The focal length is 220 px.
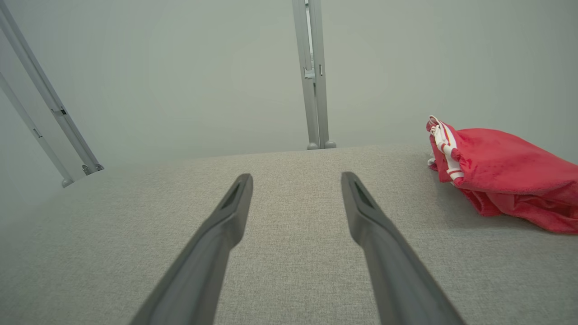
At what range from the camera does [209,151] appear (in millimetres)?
887

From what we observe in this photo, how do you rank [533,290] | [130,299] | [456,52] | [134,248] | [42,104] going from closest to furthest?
1. [533,290]
2. [130,299]
3. [134,248]
4. [456,52]
5. [42,104]

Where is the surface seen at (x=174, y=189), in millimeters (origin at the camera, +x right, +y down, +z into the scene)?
(-213, 52, 412)

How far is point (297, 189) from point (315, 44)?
0.508 meters

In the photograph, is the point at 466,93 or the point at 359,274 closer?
the point at 359,274

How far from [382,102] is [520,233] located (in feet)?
1.837

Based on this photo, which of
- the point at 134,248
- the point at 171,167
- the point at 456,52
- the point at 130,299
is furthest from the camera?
the point at 456,52

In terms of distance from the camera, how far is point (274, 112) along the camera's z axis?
2.558 feet

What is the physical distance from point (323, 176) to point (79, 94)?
1.022 m

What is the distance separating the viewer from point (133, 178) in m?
0.490

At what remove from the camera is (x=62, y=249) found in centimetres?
31.8

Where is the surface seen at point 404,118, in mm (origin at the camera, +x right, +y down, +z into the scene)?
(386, -145, 734)

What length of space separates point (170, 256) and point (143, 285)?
0.130 ft

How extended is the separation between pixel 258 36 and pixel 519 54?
758 millimetres

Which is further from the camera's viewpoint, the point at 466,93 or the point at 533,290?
the point at 466,93

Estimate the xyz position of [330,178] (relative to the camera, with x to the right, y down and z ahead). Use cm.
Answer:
(6.9, 2.8, 37.0)

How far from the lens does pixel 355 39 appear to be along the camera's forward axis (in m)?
0.647

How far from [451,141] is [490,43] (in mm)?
571

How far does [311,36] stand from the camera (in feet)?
2.144

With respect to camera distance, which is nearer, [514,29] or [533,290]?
[533,290]

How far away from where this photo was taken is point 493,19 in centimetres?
57.2

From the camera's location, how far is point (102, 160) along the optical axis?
995 millimetres

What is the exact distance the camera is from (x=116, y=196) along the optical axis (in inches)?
16.84
